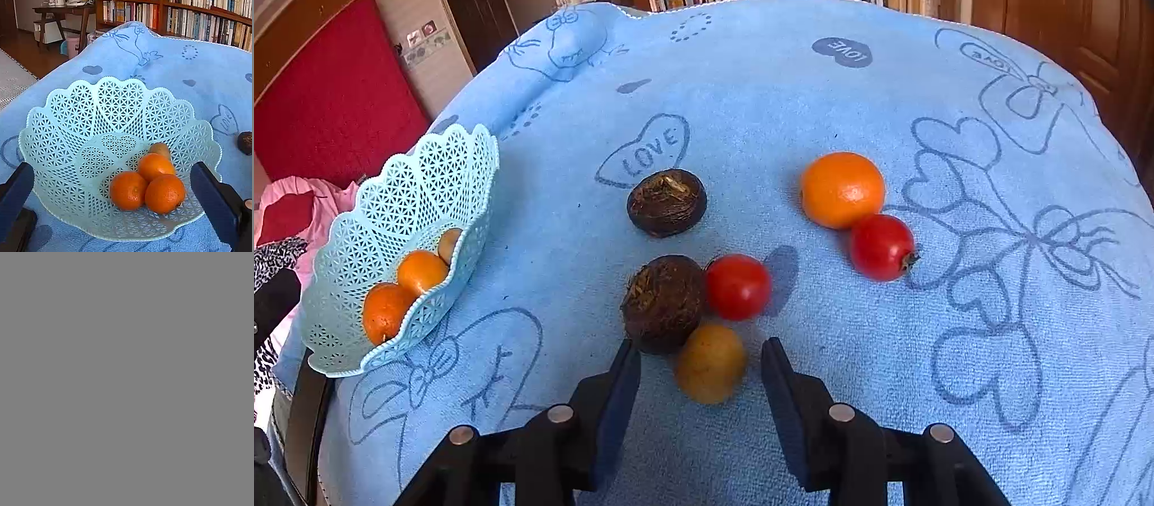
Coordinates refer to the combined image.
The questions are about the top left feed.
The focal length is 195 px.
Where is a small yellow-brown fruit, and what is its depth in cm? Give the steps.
Location: (160, 151)
Edges: (150, 146), (171, 153)
Size in the image = √((171 - 150)² + (153 - 146)²) = 22 px
Real size ≈ 2.6 cm
Depth = focal length × real size / size in the image = 195 × 2.6 / 22 = 23.0 cm
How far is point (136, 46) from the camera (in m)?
0.422
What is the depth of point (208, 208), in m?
0.082
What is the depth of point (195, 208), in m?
0.147
